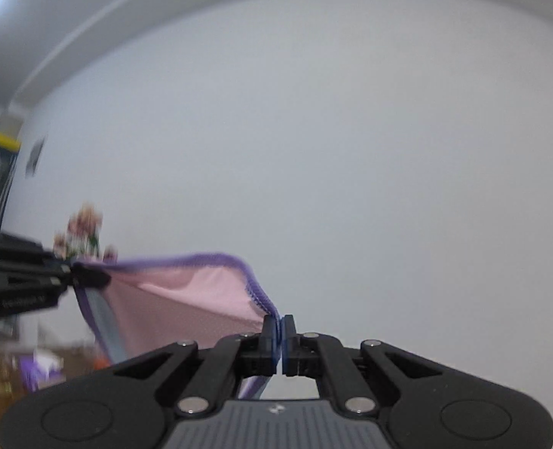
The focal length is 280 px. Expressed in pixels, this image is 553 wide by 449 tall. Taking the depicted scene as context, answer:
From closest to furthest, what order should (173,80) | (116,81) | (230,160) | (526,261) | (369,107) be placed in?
(526,261) → (369,107) → (230,160) → (173,80) → (116,81)

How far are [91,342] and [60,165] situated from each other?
47.44 inches

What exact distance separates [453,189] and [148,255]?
3.273 ft

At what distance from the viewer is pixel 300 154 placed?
82.1cm

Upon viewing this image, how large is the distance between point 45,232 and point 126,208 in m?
0.860

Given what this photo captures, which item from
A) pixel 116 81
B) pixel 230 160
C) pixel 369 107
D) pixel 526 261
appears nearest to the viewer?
pixel 526 261

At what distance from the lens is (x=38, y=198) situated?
4.807ft

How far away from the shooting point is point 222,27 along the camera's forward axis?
111.1 centimetres

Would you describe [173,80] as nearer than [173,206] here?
No

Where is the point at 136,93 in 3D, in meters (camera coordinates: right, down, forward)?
(-0.708, -0.684, 1.222)

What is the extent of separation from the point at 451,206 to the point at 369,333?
394mm

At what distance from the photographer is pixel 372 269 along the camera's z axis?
2.245 feet

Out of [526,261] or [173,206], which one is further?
[173,206]

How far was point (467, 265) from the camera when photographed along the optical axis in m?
0.597

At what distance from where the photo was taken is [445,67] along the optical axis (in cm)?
71.1

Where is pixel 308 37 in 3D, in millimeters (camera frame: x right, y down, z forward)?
(118, -719, 916)

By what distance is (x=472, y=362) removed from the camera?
534 millimetres

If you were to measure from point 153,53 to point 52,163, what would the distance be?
3.260 ft

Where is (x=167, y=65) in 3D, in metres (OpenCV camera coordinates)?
(-0.531, -0.799, 1.182)

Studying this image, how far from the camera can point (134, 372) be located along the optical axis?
68 mm

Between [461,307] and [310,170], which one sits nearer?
[461,307]

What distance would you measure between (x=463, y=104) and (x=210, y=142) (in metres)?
0.839

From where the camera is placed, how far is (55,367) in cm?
53.4
